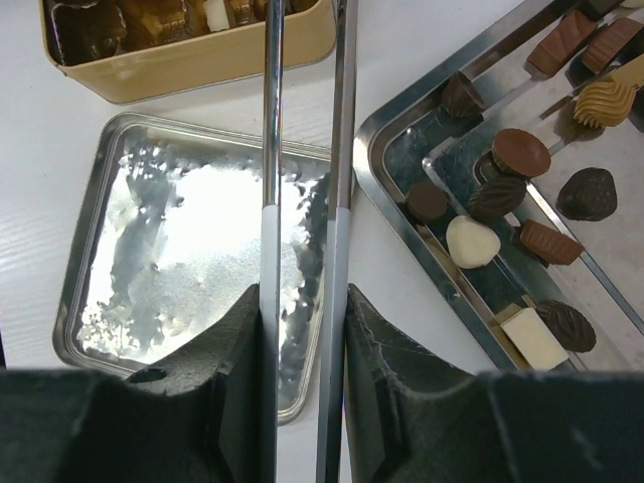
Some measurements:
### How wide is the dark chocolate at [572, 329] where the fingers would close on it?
Just about 2 centimetres.

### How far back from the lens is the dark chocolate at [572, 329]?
26 centimetres, roughly.

